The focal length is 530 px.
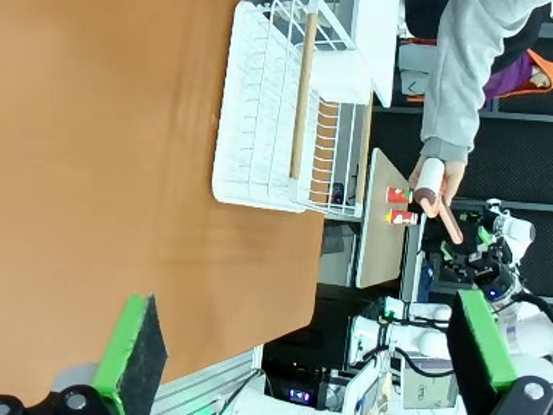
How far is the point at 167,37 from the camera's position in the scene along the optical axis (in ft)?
1.974

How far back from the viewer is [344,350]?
2064mm

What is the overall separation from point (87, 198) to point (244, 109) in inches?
14.54

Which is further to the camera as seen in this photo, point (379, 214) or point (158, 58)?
point (379, 214)

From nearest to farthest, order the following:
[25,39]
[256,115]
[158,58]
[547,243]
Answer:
[25,39] → [158,58] → [256,115] → [547,243]

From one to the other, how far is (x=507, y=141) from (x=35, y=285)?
14.364ft

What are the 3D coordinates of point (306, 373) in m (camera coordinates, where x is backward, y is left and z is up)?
(-2.226, -0.128, -0.728)

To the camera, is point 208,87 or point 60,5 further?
point 208,87

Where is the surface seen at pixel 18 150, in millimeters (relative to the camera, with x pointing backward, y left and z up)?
(-413, 222, 45)

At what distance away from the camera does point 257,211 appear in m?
0.908

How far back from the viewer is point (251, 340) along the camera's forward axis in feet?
3.109

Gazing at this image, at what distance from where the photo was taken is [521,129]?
4.135 meters

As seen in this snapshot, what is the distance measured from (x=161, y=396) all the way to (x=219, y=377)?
214 mm

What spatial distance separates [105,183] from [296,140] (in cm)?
32.5

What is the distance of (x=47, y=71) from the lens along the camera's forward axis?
0.433 m

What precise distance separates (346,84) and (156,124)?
19.94 inches

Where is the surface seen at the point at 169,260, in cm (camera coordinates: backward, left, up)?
(-66.5, 13.8, -6.9)

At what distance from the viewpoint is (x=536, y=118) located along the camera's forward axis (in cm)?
408.0

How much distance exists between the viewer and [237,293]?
34.33 inches

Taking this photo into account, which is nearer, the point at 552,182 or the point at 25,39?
the point at 25,39

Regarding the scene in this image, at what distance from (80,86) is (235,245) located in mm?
424

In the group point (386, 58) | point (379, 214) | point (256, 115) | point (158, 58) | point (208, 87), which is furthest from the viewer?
point (379, 214)

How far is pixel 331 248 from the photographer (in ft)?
8.847
